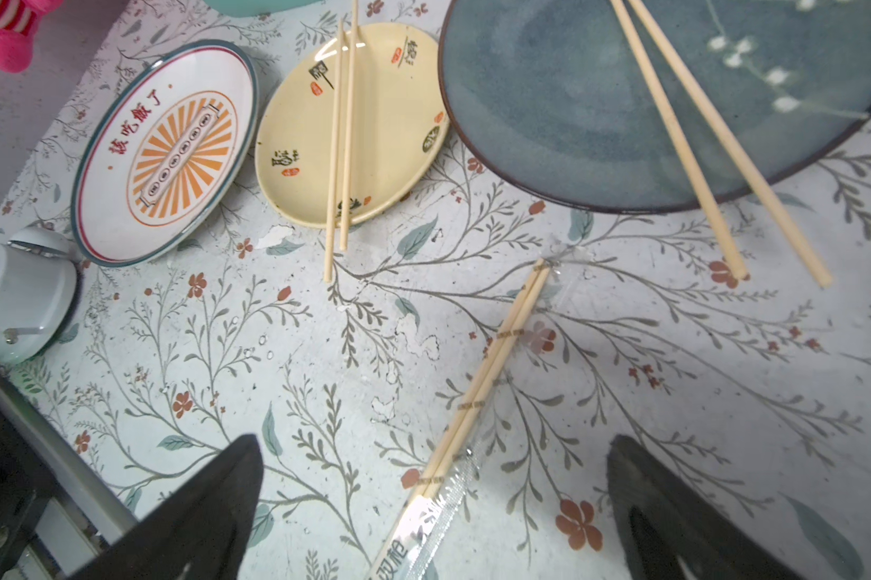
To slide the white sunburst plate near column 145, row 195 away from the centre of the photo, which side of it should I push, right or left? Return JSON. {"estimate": "right"}
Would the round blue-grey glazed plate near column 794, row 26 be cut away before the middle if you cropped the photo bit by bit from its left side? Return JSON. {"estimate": "no"}
